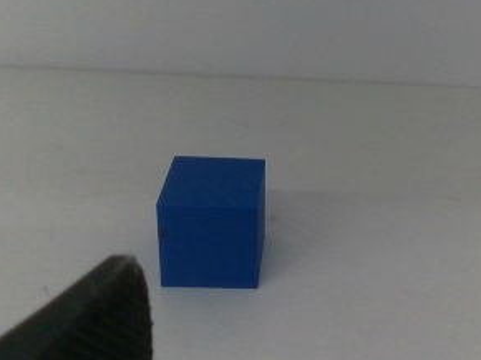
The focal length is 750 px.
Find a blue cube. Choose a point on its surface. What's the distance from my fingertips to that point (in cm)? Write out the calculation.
Where the fingertips would meet: at (376, 312), depth ≈ 11.9 cm
Blue cube: at (211, 203), depth ≈ 37.3 cm
Ahead = object depth - fingertip depth = 37.3 - 11.9 = 25.4 cm
Right of the fingertips ≈ -6.7 cm
Down from the fingertips ≈ 1.4 cm
Distance = sqrt(ahead^2 + right^2 + down^2) = sqrt(25.4^2 + (-6.7)^2 + 1.4^2) = 26.3 cm
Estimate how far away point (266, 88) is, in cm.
64.9
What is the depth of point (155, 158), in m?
0.521
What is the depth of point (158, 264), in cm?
40.9
